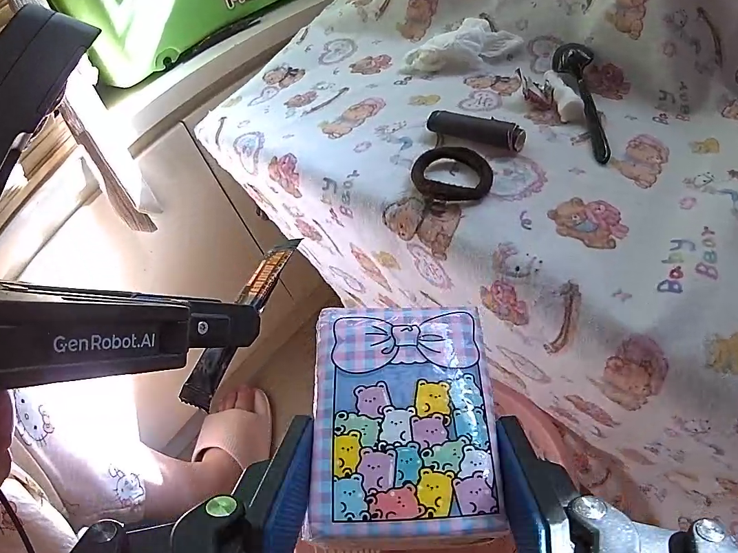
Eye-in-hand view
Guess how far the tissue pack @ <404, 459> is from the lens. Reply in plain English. From the lens, the tissue pack @ <404, 459> is about 10.6 centimetres away.
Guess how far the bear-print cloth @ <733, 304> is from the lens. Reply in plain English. From the lens, the bear-print cloth @ <733, 304> is about 12.5 centimetres away.
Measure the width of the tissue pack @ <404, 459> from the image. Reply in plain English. The estimated width of the tissue pack @ <404, 459> is 4.9 centimetres.
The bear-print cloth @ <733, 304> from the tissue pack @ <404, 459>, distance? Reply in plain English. Between the bear-print cloth @ <733, 304> and the tissue pack @ <404, 459>, the distance is 13.3 centimetres.
